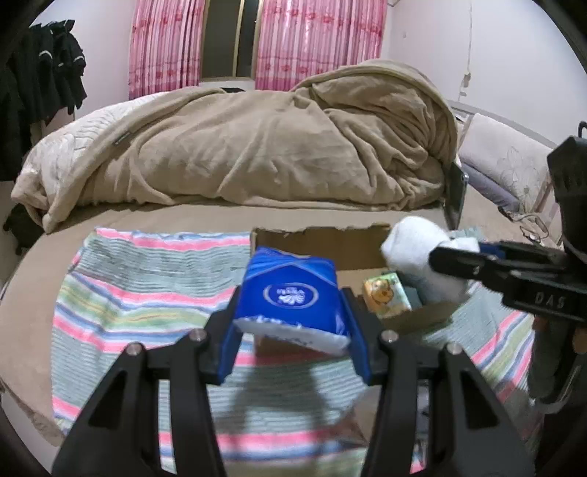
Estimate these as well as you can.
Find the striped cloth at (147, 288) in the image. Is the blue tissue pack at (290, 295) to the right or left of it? Right.
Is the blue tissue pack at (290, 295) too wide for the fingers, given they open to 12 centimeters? No.
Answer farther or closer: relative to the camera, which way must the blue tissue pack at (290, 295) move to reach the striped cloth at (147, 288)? Farther.
